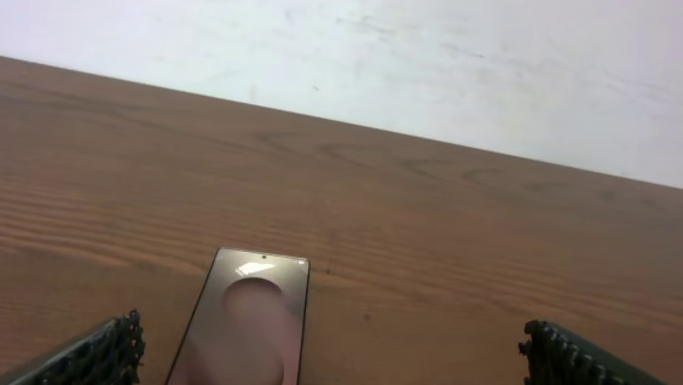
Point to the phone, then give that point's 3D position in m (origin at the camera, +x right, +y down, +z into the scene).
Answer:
(235, 335), at (-0.072, 0.097, 0.262)

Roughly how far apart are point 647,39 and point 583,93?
0.348 ft

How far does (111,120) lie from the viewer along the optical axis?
461mm

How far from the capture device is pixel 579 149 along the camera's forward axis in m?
0.670

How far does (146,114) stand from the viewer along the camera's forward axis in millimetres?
493

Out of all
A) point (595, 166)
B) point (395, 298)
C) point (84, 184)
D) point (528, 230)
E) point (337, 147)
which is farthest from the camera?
point (595, 166)

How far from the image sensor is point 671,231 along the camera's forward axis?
1.843 feet

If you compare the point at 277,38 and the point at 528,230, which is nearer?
the point at 528,230

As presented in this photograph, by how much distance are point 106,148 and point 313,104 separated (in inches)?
11.45

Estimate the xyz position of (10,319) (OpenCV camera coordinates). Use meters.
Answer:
(-0.204, 0.078, 0.238)

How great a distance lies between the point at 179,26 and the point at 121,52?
93 millimetres

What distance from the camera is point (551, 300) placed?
370 millimetres

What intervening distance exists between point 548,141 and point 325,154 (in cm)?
39.7

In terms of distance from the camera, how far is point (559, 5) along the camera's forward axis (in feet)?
1.779

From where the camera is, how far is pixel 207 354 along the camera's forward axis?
0.812 feet

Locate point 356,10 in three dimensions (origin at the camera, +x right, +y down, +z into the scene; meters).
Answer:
(0.019, -0.244, 0.532)

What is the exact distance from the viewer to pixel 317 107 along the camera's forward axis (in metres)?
0.602
